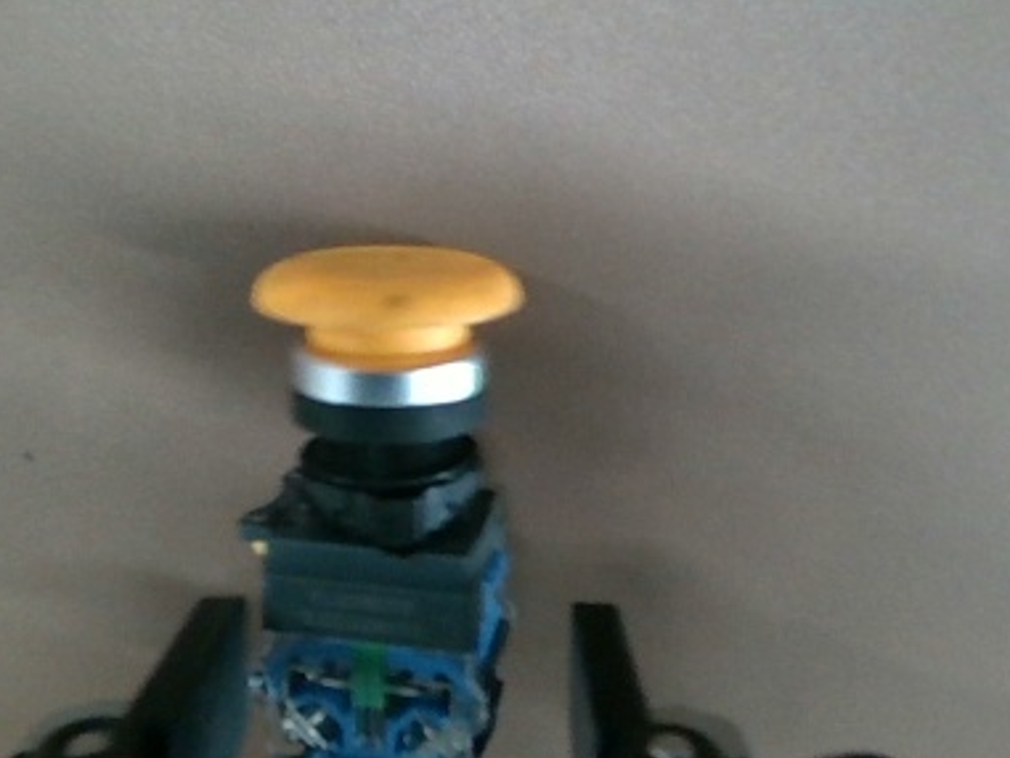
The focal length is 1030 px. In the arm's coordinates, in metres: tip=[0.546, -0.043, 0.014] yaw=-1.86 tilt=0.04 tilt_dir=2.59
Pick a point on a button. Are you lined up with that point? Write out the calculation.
Button: at (388, 526)
Where the gripper would land: (413, 661)
Gap right in the picture ≈ -0.002 m
Gap up in the picture ≈ 0.028 m
Picture right, in the arm's axes = (cos(yaw), sin(yaw)) = (cos(-1.86), sin(-1.86)) = (-0.285, -0.958)
Picture up, in the arm's axes = (-sin(yaw), cos(yaw)) = (0.958, -0.285)
Move = gap right × picture right + gap up × picture up = -0.002 × (-0.285, -0.958) + 0.028 × (0.958, -0.285) = (0.027, -0.006) m
Goal = tip + move = (0.546, -0.043) + (0.027, -0.006) = (0.573, -0.049) m
Length of the move = √(0.027² + (-0.006)²) = 0.028 m
Lined up (within 0.02 m)? 0.028 ≥ 0.02, so no
